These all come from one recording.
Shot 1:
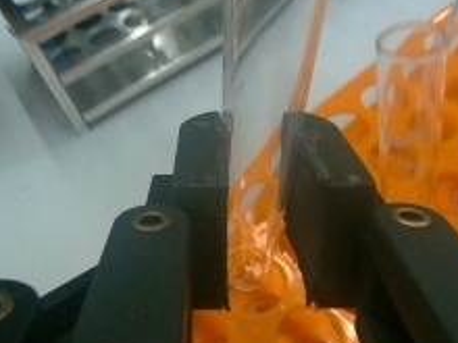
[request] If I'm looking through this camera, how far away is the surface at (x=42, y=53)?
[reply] 227mm.
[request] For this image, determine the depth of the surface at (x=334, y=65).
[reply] 269mm.
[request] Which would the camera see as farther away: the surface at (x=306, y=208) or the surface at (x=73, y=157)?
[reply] The surface at (x=73, y=157).
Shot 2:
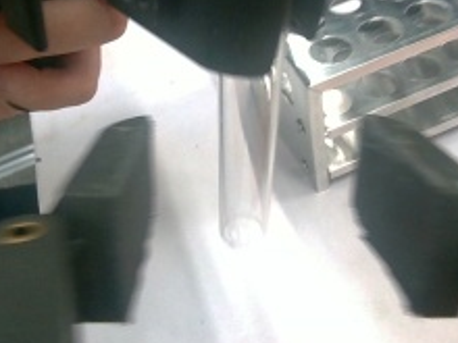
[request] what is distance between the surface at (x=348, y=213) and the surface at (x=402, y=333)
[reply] 61mm.
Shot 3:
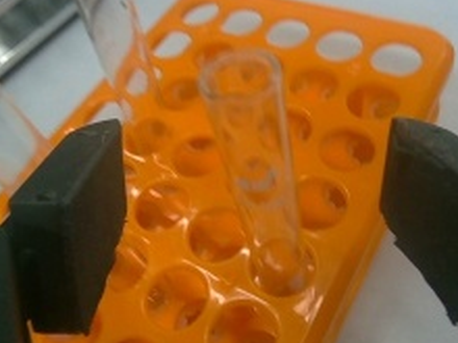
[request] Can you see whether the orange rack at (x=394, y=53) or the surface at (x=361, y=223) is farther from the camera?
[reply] The orange rack at (x=394, y=53).
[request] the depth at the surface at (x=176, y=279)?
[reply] 136mm.
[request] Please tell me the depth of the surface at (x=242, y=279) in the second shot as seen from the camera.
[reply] 214mm.
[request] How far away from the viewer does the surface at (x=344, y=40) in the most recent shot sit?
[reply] 188mm.
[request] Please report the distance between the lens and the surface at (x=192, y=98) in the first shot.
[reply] 273mm.
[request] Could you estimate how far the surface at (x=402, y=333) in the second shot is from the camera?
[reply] 185mm.
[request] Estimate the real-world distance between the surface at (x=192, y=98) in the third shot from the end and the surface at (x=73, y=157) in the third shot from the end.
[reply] 78mm.
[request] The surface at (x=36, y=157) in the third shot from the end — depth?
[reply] 267mm.
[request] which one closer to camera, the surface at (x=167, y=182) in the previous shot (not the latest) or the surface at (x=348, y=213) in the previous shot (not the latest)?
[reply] The surface at (x=348, y=213) in the previous shot (not the latest).
